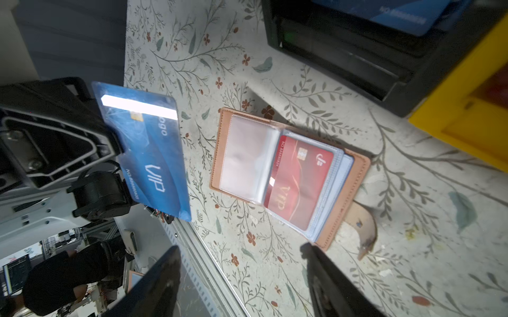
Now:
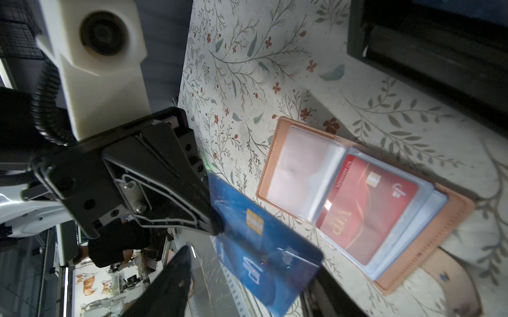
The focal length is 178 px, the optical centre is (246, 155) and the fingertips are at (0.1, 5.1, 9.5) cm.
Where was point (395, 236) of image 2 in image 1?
[323, 199]
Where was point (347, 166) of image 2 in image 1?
[281, 145]
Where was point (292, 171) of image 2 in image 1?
[239, 158]
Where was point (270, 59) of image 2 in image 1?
[210, 56]
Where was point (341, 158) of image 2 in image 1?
[277, 140]
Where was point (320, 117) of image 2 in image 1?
[258, 106]
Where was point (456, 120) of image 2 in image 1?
[352, 96]
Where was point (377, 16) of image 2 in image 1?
[285, 12]
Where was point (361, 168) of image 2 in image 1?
[292, 145]
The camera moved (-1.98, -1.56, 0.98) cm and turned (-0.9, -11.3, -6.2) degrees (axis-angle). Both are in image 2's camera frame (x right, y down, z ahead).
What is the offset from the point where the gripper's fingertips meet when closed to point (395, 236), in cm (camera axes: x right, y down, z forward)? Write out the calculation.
Match in image 1: (323, 199)
Lens distortion: small
Without the rotation = (323, 199) rotated by (0.9, 11.3, 6.2) degrees = (363, 212)
Disparity in x = 363 - 395 = -32 px
Pixels from centre = 363 - 246 = 117 px
Depth = (focal length · move right - pixels from centre · move ahead) / disparity = (178 · (-1.98) - 117 · 0.98) / (-32) = (-352.44 - 114.66) / (-32) = -467.1 / (-32) = 14.6 cm
Right of the camera ≈ 12.3 cm
Down from the camera ≈ 6.2 cm
From the fingertips = (right, down, depth) - fingertips = (12.3, 6.2, 14.6) - (0.1, 5.1, 9.5) = (12.2, 1.1, 5.1) cm
Is that point where the fingertips would close? no
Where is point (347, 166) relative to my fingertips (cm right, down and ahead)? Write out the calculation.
Match in image 1: (281, 145)
Lens distortion: small
Without the rotation = (281, 145) rotated by (0.9, 11.3, 6.2) degrees = (321, 148)
Disparity in x = 321 - 347 = -26 px
Pixels from centre = 321 - 246 = 75 px
Depth = (focal length · move right - pixels from centre · move ahead) / disparity = (178 · (-1.98) - 75 · 0.98) / (-26) = (-352.44 - 73.5) / (-26) = -425.94 / (-26) = 16.4 cm
Right of the camera = (x - centre x) · depth / focal length = (347 - 246) · 16.4 / 178 = 9.3 cm
Down from the camera = (y - centre y) · depth / focal length = (166 - 155) · 16.4 / 178 = 1.0 cm
From the fingertips = (right, down, depth) - fingertips = (9.3, 1.0, 16.4) - (0.1, 5.1, 9.5) = (9.2, -4.1, 6.9) cm
Is that point where the fingertips would close? no
